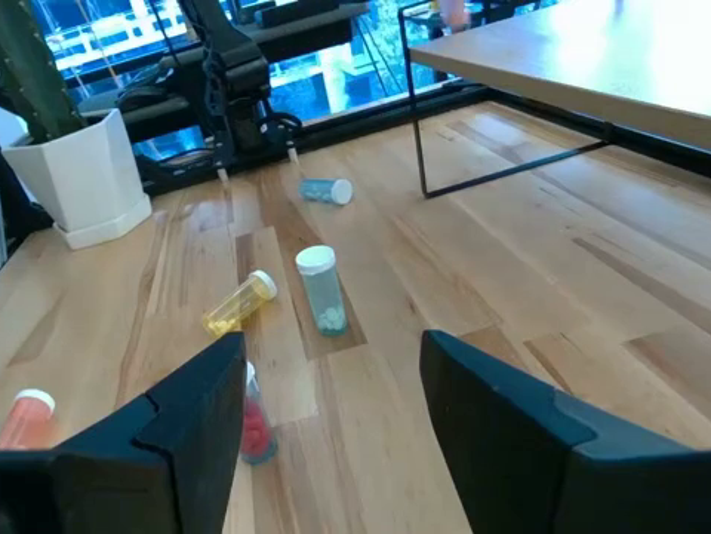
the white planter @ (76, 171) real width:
4.9 inches.
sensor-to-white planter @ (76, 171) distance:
21.8 inches.
